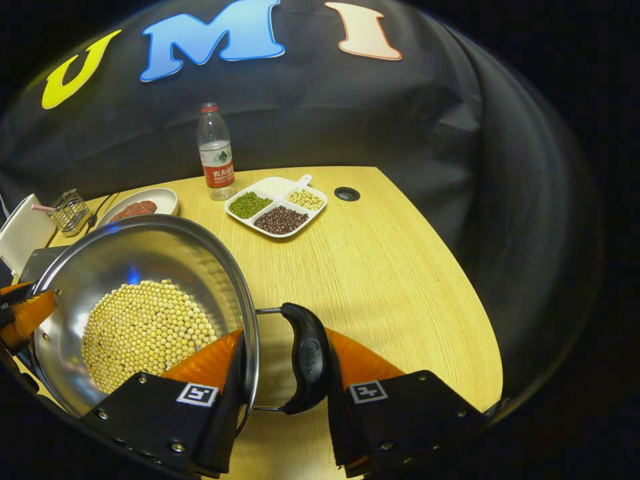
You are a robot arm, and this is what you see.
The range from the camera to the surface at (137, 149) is 36.0 centimetres.
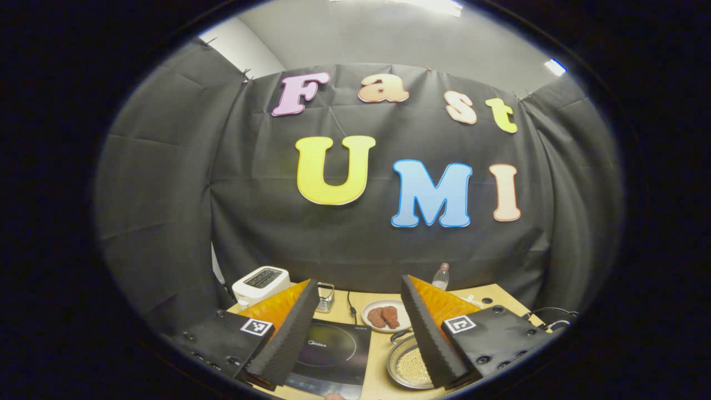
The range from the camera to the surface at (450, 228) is 69.2 centimetres.
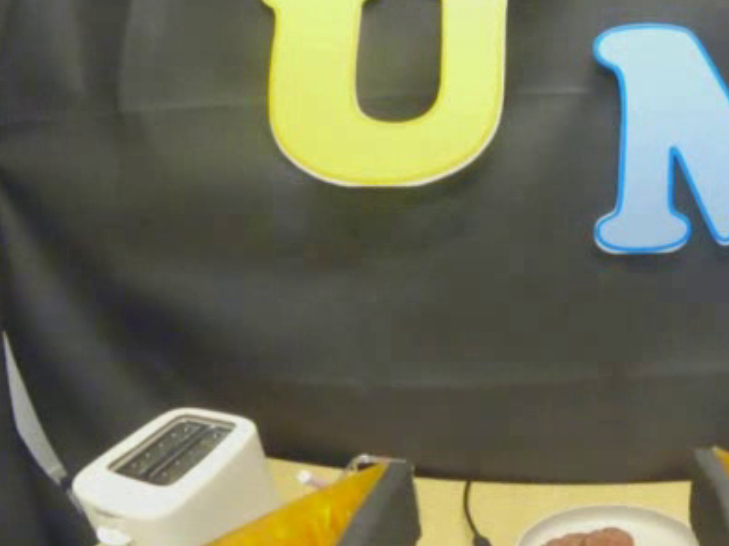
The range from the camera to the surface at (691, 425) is 68.5 centimetres.
